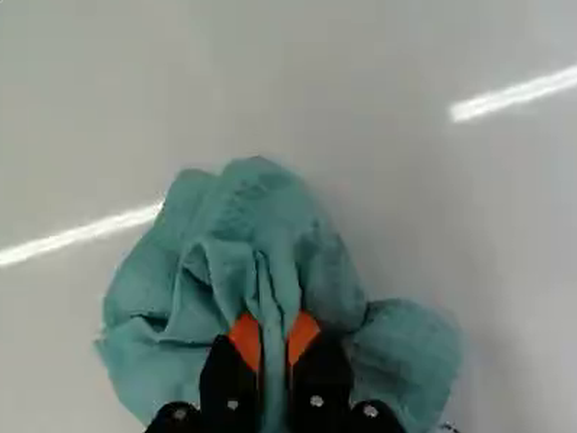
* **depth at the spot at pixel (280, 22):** 25.6cm.
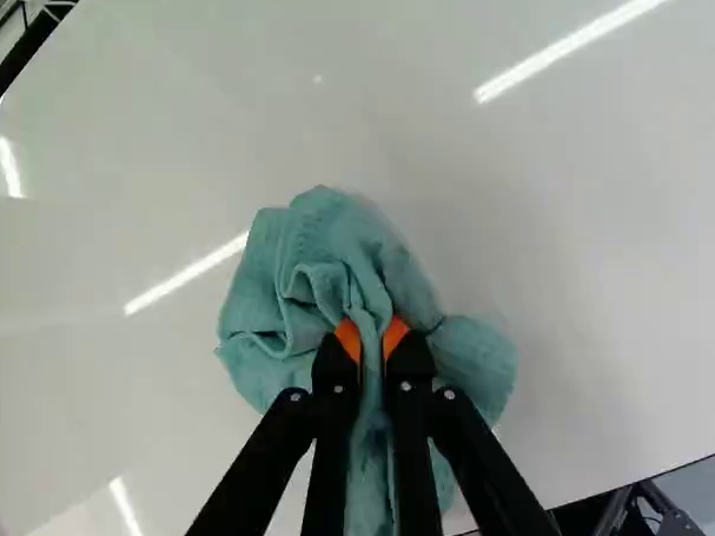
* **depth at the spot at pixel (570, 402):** 17.1cm.
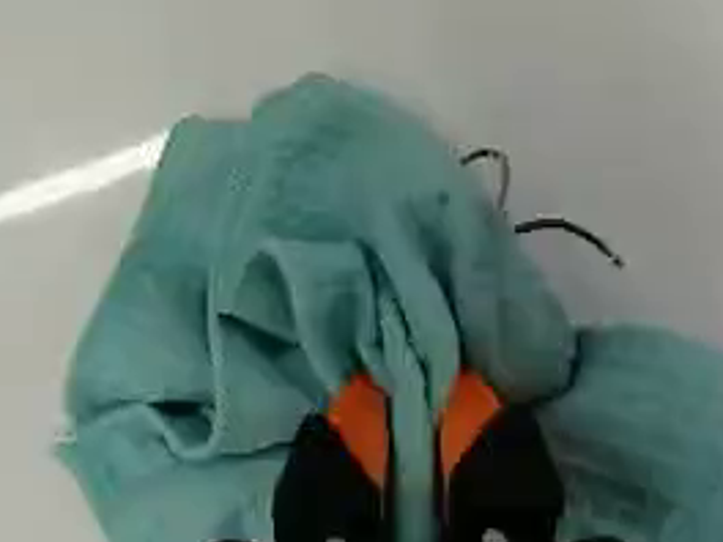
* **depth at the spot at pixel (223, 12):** 24.2cm.
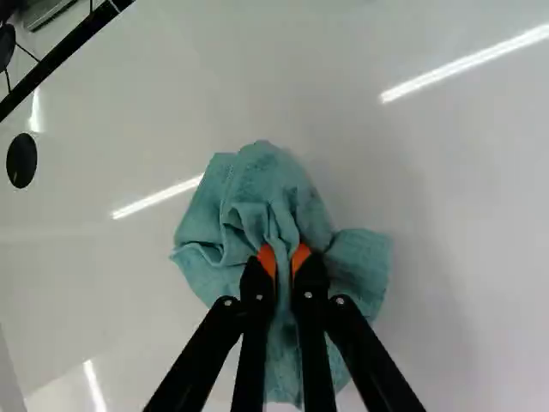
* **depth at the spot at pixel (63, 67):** 29.6cm.
